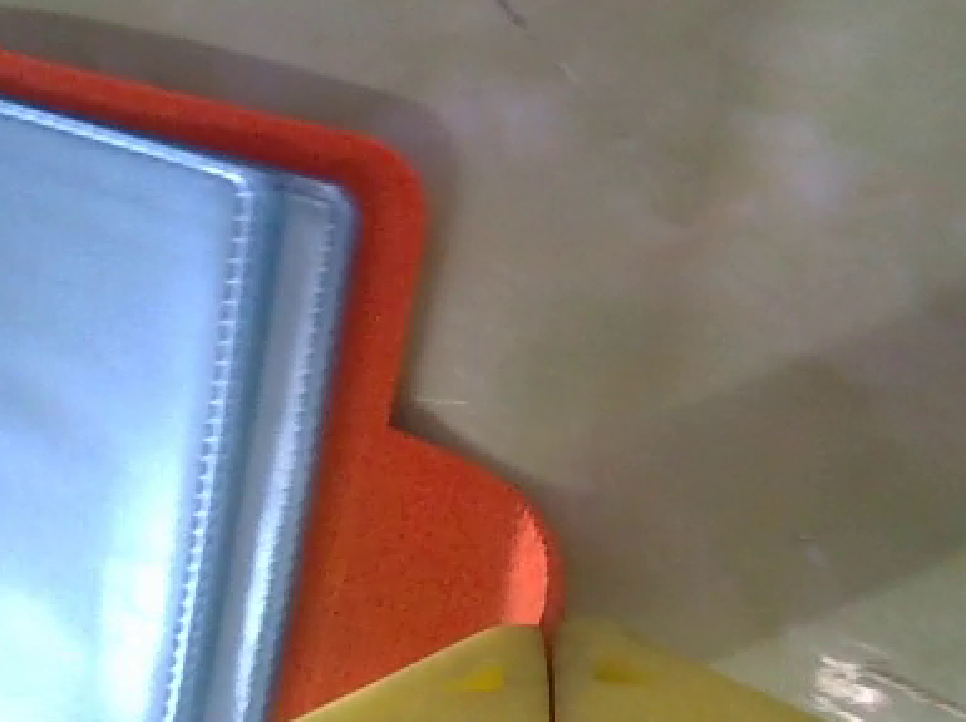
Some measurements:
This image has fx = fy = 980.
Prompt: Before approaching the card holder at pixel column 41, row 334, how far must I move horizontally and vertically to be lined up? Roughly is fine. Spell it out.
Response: two inches left / one inch up

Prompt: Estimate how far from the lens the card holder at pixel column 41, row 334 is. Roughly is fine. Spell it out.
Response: four inches

